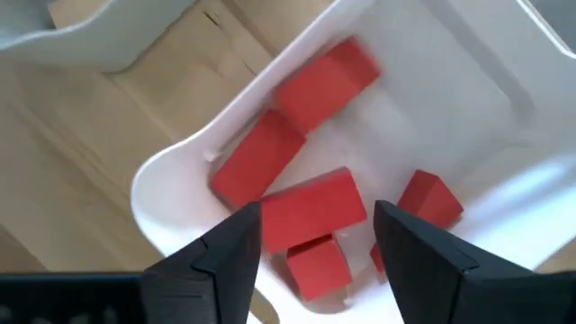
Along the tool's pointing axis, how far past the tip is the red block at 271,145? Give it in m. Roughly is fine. 0.07 m
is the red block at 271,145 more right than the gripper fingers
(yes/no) no
